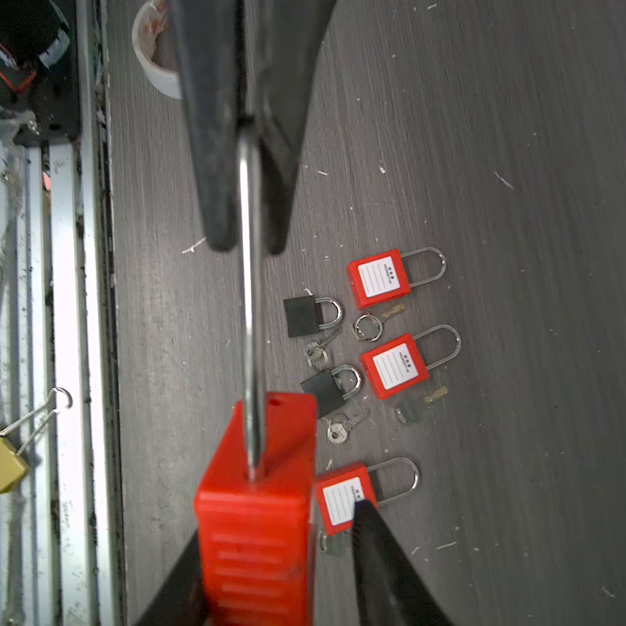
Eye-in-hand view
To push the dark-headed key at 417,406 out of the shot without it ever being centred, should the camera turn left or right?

left

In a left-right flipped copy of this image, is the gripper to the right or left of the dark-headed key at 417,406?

right

